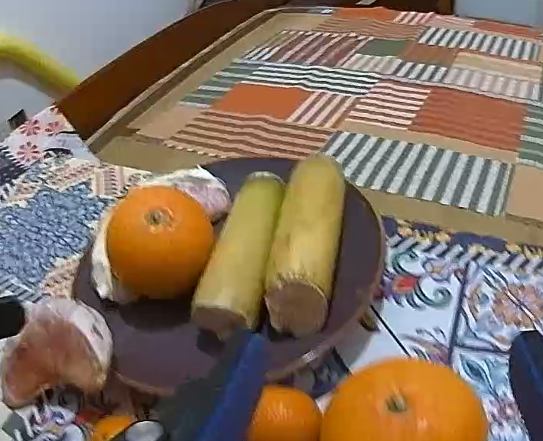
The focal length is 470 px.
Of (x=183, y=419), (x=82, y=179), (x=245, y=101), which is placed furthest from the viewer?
(x=245, y=101)

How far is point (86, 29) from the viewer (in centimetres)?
148.4

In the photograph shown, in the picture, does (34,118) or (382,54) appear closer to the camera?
(34,118)

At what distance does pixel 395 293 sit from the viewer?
0.261 metres

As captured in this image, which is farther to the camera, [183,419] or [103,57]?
[103,57]

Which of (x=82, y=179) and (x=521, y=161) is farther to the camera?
(x=521, y=161)

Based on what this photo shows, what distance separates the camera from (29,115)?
1.381m

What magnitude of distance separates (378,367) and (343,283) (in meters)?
0.080

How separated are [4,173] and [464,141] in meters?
0.745

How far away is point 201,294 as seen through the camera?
233mm

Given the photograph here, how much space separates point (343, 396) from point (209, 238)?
0.407 ft

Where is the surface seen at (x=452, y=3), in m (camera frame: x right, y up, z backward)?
(0.753, 0.973, -1.822)

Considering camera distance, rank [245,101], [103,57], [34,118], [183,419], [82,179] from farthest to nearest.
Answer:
[103,57] > [245,101] > [34,118] > [82,179] > [183,419]

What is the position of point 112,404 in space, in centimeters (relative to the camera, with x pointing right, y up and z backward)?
(-9.2, -9.8, -23.7)

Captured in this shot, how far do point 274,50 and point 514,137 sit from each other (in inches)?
24.20

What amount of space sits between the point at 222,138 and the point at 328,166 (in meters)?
0.543

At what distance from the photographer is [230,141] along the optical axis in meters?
0.787

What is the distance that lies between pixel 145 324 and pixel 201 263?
0.171 ft

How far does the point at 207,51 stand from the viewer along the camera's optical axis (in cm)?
112.5

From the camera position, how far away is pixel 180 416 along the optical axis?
83mm

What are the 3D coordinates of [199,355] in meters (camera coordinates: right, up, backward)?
(-0.040, -0.070, -0.242)

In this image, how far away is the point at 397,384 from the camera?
162 millimetres

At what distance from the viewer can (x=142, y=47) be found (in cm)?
96.1
